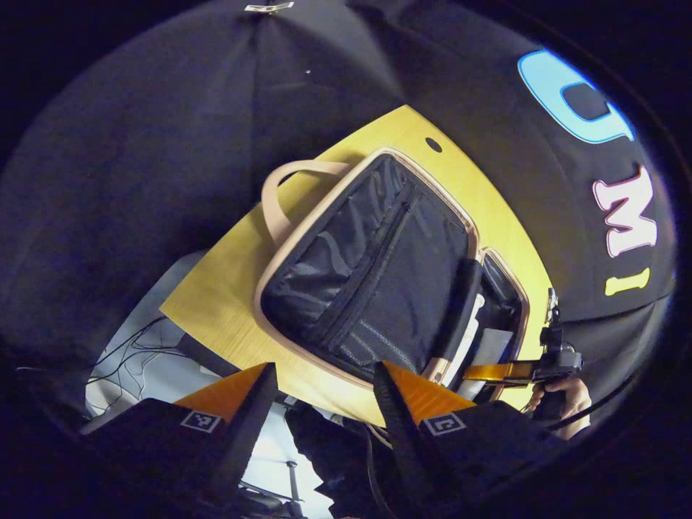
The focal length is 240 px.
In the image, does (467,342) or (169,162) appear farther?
(169,162)

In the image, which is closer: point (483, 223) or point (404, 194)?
point (404, 194)

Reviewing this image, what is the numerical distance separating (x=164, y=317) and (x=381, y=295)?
93.1 centimetres

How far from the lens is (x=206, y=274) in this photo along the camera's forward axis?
0.231m

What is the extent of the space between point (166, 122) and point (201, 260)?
1.252 feet

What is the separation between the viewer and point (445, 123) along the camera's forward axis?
512mm

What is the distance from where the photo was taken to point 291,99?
18.23 inches

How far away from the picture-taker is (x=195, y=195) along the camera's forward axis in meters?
0.533

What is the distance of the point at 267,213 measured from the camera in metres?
0.213

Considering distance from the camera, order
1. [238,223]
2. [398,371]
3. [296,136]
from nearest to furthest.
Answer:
[398,371], [238,223], [296,136]

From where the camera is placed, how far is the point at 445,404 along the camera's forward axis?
8.1 centimetres

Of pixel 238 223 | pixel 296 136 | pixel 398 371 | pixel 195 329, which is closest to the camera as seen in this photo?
pixel 398 371

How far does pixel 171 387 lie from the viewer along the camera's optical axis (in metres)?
0.643

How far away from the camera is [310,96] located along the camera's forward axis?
1.594ft

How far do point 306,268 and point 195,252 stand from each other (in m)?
0.839

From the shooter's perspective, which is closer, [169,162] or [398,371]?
[398,371]

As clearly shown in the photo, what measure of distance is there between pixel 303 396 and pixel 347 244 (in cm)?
21.7

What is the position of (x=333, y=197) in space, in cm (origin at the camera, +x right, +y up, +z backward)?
(-1.2, 7.3, -23.0)

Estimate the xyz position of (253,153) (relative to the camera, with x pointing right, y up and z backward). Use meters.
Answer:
(-0.259, 0.350, -0.560)

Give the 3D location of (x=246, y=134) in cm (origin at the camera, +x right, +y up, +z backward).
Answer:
(-24.9, 37.3, -47.7)

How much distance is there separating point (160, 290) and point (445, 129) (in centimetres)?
121.9

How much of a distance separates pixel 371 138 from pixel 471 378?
0.549m

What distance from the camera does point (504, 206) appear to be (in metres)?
0.589
